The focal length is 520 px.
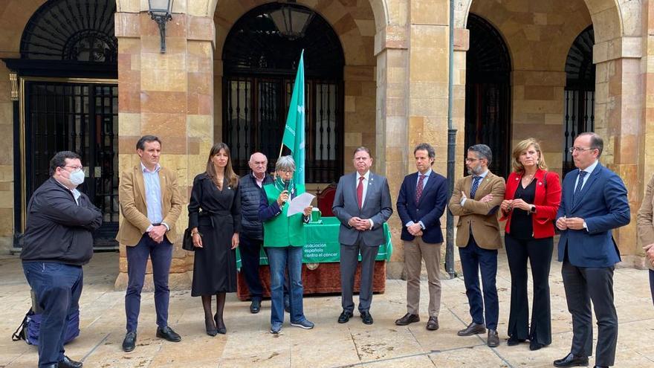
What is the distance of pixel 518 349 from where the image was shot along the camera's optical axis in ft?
15.0

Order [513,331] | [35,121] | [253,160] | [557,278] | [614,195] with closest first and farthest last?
[614,195], [513,331], [253,160], [557,278], [35,121]

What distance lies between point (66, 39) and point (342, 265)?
7501mm

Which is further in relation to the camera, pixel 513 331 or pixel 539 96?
pixel 539 96

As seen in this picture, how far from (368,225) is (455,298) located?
1841mm

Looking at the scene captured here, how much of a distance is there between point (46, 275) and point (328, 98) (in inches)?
281

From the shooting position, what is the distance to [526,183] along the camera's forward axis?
177 inches

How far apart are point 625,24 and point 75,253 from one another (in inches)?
327

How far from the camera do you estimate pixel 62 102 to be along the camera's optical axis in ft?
31.8

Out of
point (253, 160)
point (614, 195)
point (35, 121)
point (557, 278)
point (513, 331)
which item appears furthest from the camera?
point (35, 121)

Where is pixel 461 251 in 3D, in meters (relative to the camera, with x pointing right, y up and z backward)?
(1.29, -0.65, -4.96)

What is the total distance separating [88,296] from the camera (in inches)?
255

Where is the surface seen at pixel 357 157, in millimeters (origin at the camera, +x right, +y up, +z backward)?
(315, 272, -5406)

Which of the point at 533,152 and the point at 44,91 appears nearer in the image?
the point at 533,152

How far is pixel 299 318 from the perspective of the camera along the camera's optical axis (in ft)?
17.2

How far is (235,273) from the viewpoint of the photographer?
5098 millimetres

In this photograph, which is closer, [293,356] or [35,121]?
[293,356]

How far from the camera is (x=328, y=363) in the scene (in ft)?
14.1

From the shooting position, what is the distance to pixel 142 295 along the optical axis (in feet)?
21.3

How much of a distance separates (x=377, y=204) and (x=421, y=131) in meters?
2.18

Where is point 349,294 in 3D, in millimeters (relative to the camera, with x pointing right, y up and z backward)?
(239, -1168, -5457)

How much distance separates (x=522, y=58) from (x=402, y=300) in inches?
261

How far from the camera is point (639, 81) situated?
8.05 m
